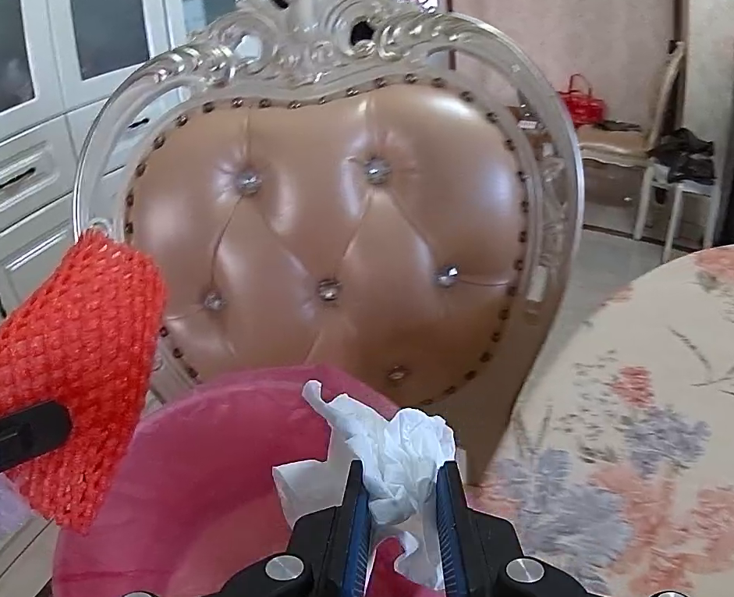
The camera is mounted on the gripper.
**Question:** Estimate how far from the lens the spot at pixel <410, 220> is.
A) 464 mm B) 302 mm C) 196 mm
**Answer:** A

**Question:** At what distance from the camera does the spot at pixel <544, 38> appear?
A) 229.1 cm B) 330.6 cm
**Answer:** B

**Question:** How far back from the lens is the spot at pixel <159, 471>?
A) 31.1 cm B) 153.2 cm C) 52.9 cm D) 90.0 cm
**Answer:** A

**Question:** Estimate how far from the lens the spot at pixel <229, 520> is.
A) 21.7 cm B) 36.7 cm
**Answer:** B

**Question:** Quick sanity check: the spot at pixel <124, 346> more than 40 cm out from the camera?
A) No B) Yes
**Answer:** A

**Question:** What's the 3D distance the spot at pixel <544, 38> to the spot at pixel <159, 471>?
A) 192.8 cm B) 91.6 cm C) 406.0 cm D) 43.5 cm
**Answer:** C

